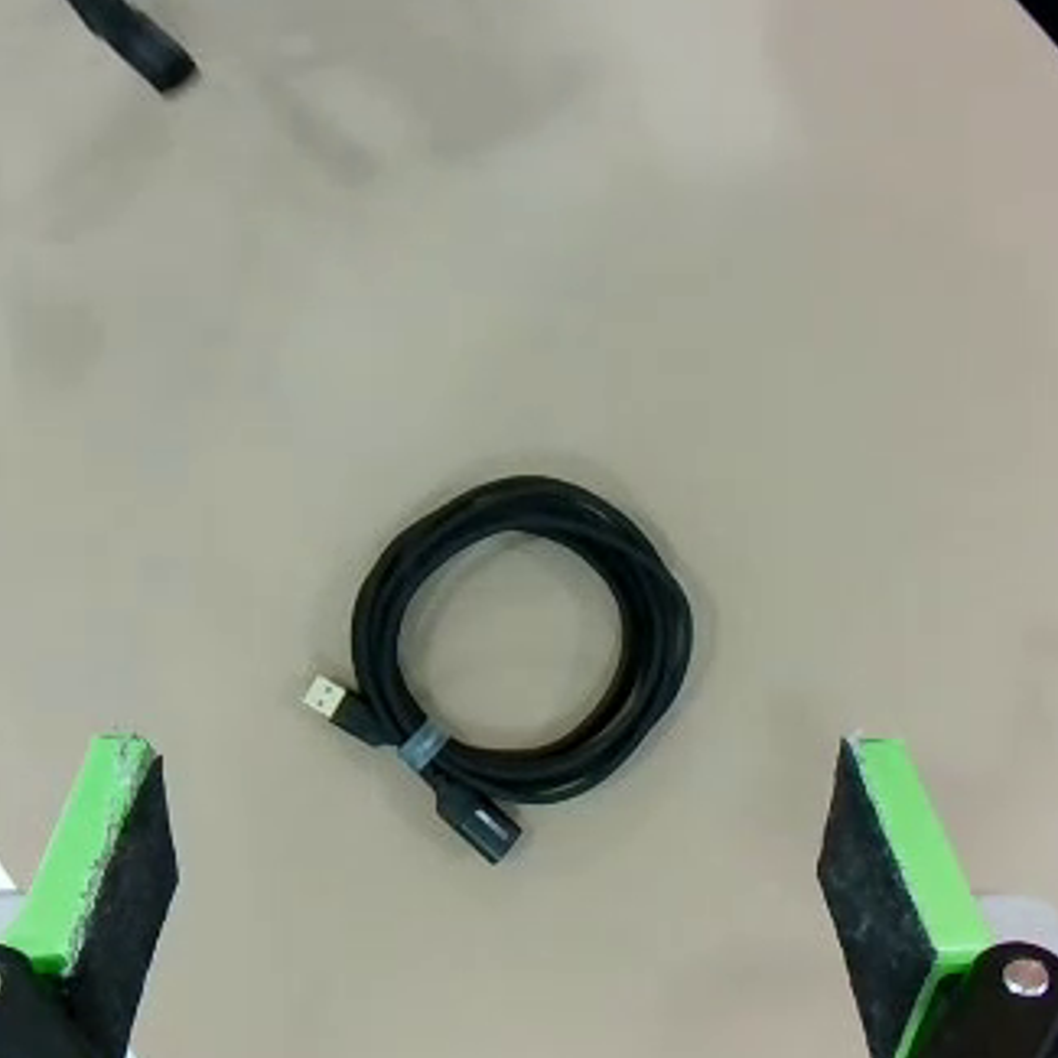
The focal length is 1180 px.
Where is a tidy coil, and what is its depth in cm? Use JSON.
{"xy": [515, 672], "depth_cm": 44.8}
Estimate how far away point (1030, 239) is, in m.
0.48
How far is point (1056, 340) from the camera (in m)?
0.47
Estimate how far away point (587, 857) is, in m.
0.43
